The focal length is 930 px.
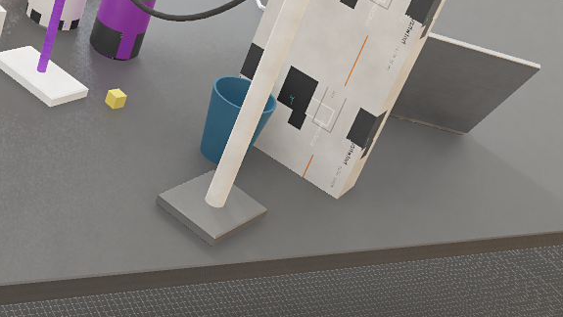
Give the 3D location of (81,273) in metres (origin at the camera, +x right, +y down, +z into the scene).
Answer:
(-0.198, 0.114, 0.922)

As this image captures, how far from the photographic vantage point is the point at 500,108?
1.689 metres

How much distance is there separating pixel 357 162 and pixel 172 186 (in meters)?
0.249

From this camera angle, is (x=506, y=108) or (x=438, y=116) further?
(x=506, y=108)

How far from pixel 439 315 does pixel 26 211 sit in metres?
1.628

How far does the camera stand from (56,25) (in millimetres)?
1149

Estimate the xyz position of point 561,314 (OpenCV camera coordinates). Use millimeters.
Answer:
(777, 433, 2631)

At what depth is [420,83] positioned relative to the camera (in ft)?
4.623

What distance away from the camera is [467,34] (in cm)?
196.5

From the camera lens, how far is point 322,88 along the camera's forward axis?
1178 mm

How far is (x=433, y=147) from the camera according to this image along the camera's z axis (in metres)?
1.453

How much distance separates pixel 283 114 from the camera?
3.992 feet

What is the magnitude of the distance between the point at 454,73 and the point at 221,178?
484mm

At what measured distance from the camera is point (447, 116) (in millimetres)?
1486

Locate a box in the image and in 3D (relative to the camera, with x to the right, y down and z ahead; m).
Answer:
[342, 59], at (0.075, -0.123, 1.152)

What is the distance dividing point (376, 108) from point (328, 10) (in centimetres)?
13.4
